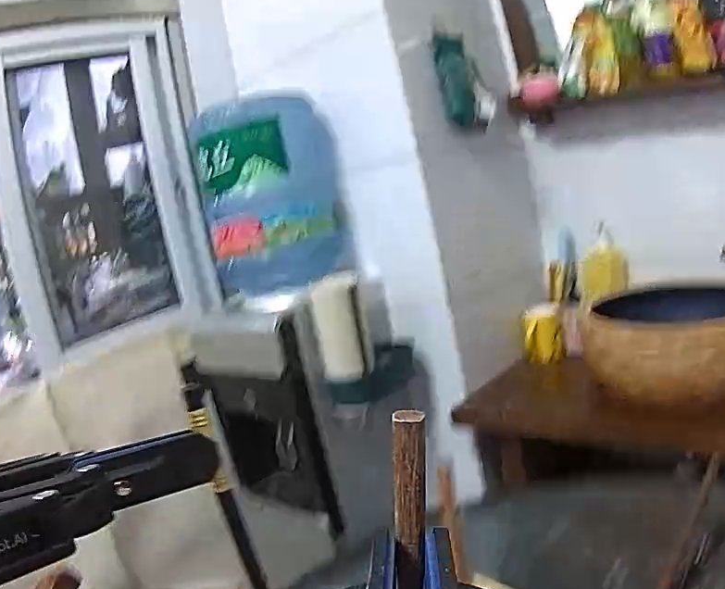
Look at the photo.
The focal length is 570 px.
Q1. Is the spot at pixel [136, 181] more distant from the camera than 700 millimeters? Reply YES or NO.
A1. YES

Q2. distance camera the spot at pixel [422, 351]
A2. Around 1155 millimeters.

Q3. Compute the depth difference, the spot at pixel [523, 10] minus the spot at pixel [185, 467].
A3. That's about 1017 millimeters.

